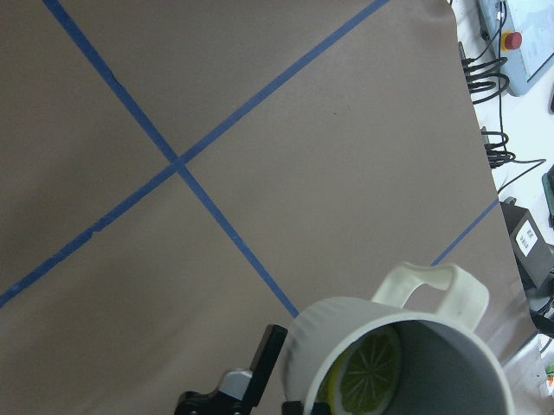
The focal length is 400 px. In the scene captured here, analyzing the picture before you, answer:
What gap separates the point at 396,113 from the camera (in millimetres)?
532

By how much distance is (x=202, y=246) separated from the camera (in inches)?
17.54

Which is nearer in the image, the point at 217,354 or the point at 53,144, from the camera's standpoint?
the point at 53,144

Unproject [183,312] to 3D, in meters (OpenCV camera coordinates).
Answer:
(-0.107, 0.116, 0.456)

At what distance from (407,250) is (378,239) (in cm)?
6.8

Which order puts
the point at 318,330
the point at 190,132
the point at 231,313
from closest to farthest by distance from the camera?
1. the point at 318,330
2. the point at 190,132
3. the point at 231,313

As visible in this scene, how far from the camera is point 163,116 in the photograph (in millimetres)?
388

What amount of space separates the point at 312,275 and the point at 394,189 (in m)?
0.168

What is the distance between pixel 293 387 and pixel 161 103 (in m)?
0.291

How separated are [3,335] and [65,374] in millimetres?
75

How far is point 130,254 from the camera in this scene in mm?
408

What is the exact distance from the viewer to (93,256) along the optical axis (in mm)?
391

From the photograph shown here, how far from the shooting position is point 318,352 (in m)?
0.196

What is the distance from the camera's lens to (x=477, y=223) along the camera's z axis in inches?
27.08

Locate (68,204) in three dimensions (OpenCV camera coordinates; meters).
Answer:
(-0.191, -0.005, 0.368)

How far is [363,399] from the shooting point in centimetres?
24.1

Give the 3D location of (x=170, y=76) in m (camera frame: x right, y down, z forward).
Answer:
(-0.101, -0.127, 0.382)

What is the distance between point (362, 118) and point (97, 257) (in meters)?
0.344

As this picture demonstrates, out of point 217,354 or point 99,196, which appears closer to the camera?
point 99,196

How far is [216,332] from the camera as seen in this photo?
0.485 m

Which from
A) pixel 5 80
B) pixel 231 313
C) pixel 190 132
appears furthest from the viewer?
pixel 231 313

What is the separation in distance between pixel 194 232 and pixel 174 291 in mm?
70

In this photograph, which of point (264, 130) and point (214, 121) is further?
point (264, 130)
